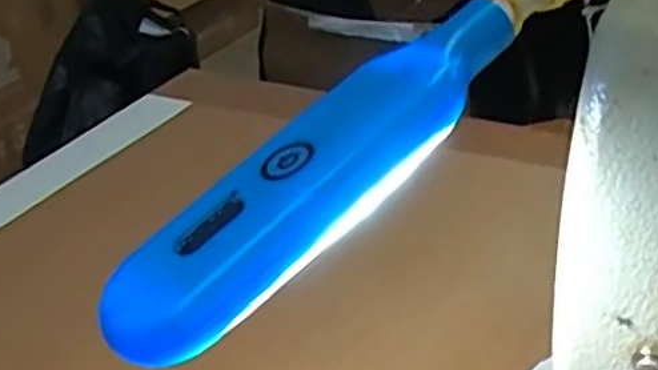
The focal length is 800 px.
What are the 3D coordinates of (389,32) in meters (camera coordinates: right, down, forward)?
(0.104, -0.263, 1.370)

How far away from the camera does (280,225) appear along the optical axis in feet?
0.458

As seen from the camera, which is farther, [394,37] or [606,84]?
[394,37]

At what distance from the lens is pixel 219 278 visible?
0.135 meters

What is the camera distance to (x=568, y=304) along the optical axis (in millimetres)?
179

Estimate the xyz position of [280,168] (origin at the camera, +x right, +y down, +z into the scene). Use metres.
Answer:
(-0.009, -0.003, 0.146)

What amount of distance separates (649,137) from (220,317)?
0.278 ft

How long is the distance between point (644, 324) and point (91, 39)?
1351 millimetres

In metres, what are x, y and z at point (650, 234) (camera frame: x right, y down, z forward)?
(0.063, 0.010, 0.155)

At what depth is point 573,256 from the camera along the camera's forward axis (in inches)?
6.72

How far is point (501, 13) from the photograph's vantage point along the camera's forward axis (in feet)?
0.549

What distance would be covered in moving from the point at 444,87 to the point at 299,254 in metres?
0.044

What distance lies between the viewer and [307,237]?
142 mm

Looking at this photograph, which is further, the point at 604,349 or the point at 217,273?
the point at 604,349

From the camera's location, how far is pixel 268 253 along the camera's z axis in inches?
5.42

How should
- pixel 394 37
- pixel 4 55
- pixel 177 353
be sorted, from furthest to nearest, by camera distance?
pixel 4 55 > pixel 394 37 > pixel 177 353

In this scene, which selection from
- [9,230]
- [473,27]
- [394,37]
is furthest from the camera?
[394,37]

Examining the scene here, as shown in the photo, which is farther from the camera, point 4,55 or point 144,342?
point 4,55

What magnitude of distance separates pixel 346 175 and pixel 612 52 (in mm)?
55

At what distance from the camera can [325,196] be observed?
14.3 centimetres

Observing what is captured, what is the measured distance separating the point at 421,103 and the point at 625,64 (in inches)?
1.49

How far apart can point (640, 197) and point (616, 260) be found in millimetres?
16

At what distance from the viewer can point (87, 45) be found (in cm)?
140.5
